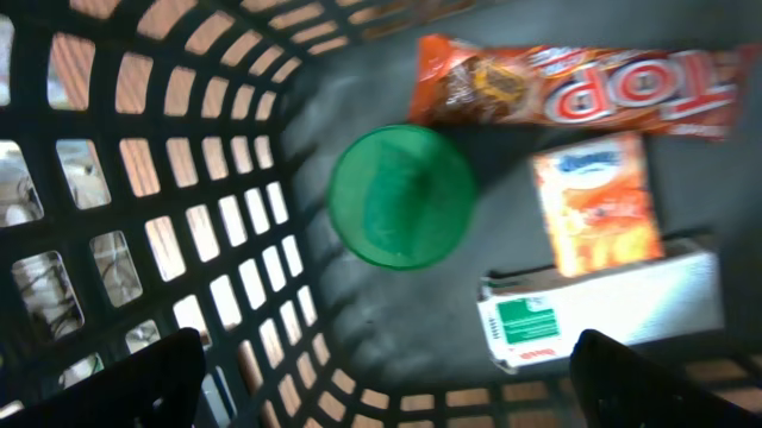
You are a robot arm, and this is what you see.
Give the vector from the gripper fingertips to the red snack bar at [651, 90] in mm, in the camera frame with x right, y down, z forward.

(143, -99, 107)

